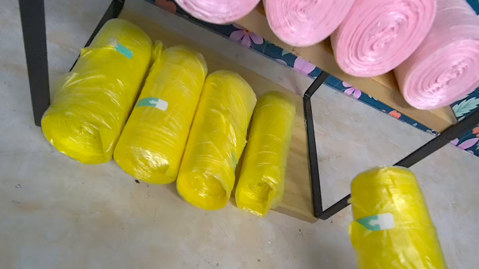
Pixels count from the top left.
(1) If the image is revealed gradually from the bottom up, which of the pink trash-bag roll near [452, 62] or the shelved yellow roll near [215, 145] appears first?
Solution: The shelved yellow roll
(2) Which of the shelved yellow roll near [215, 145] or the pink trash-bag roll near [452, 62] leaves more empty space between itself and the top of the image?
Solution: The shelved yellow roll
(3) In a mirror-image copy of this photo, is the shelved yellow roll near [215, 145] to the right or left of the pink trash-bag roll near [452, 62]?
Solution: Right
(4) From the camera's view, the space between the shelved yellow roll near [215, 145] and the pink trash-bag roll near [452, 62] lies on which side of the pink trash-bag roll near [452, 62], right or left?
Solution: Left
